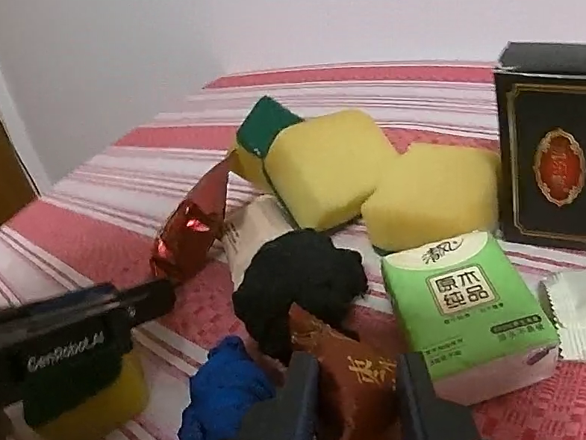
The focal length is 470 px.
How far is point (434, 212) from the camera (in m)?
0.206
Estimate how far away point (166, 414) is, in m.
0.192
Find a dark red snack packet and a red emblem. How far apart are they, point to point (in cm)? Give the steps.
Dark red snack packet: at (184, 242), depth ≈ 24.0 cm
Red emblem: at (561, 172), depth ≈ 18.9 cm
Offset in the image plane ≈ 18.7 cm
Depth offset = 24.0 − 18.9 = 5.1 cm
Distance = √(offset in the image plane² + depth offset²) = √(18.7² + 5.1²) = 19.4 cm
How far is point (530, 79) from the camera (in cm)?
17.0
